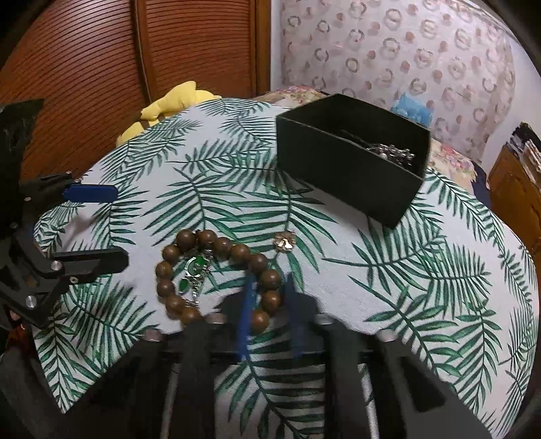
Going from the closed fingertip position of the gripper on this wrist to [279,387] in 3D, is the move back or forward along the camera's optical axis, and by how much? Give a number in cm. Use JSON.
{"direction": "back", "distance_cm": 3.8}

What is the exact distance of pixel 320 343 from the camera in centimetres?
6.9

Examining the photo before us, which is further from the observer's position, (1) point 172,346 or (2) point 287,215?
(2) point 287,215

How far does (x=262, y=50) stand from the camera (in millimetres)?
990

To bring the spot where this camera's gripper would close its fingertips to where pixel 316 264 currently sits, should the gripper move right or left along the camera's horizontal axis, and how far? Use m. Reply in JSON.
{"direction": "right", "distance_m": 0.031}

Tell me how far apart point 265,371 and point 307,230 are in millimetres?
102

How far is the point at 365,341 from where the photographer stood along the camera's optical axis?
6.7 centimetres

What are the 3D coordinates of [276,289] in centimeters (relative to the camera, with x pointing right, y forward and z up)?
(0.4, 12.4, -3.8)

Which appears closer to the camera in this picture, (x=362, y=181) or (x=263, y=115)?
(x=362, y=181)

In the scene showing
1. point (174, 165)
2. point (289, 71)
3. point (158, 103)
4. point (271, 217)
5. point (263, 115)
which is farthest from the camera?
point (289, 71)

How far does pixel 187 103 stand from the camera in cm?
53.3

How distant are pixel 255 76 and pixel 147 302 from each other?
4.609 ft

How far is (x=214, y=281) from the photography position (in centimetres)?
13.2

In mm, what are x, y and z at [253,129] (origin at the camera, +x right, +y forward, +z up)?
(-21, 260, 134)

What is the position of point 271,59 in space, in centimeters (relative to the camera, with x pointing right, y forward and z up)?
(2.0, 173.7, 185.5)

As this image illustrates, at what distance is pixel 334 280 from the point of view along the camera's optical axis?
13.0 centimetres

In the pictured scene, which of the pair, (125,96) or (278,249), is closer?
(278,249)

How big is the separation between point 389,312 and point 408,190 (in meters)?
0.084

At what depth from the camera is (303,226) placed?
158 mm

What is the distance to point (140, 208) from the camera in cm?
17.6

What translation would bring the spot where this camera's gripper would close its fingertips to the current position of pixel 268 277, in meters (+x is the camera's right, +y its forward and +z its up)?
(-0.002, -0.008, 0.007)

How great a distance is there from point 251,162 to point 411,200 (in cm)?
15.7

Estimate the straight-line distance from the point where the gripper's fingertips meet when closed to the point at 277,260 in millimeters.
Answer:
19

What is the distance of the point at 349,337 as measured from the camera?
6.6 cm

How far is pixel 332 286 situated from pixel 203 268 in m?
0.086

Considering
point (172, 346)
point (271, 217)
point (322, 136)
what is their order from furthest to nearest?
point (271, 217) → point (322, 136) → point (172, 346)

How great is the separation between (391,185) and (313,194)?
0.070 meters
